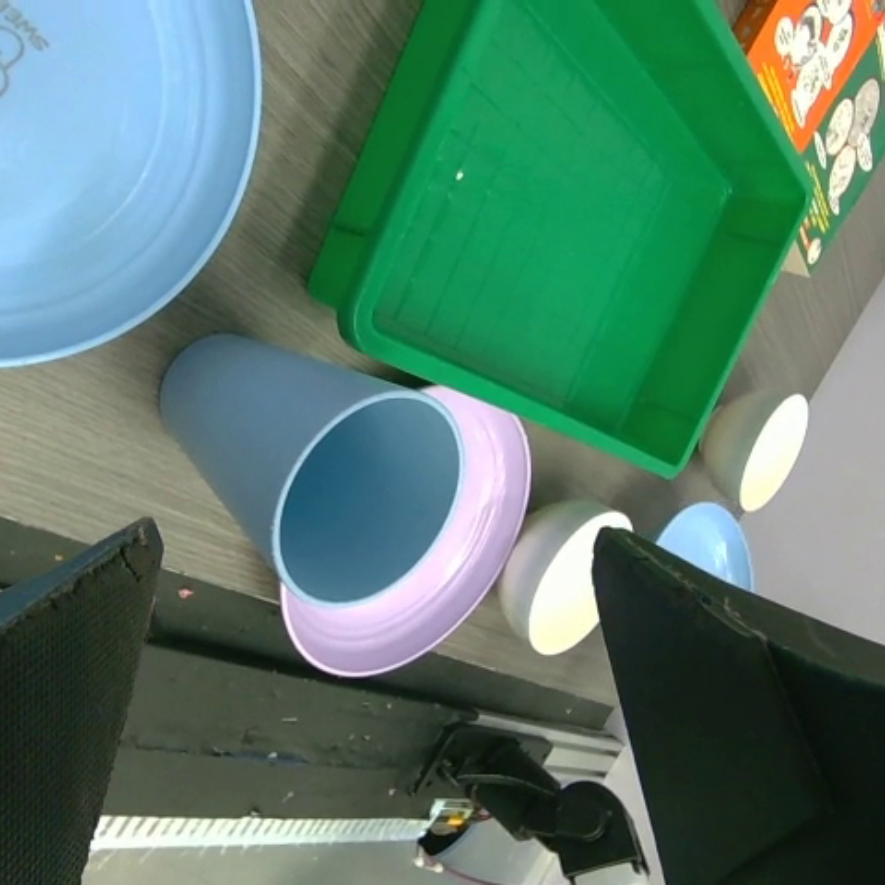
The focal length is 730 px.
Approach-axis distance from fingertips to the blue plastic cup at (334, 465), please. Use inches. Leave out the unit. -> 5
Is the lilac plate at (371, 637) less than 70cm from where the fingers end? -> yes
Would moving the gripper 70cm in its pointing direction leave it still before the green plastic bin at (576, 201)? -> no
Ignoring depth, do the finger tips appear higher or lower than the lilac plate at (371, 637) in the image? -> higher
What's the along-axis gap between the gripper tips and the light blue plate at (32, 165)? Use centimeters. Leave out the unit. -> 17
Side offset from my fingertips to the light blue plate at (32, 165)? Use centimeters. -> left 13
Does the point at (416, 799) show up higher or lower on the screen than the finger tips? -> lower
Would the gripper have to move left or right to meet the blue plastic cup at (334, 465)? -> left
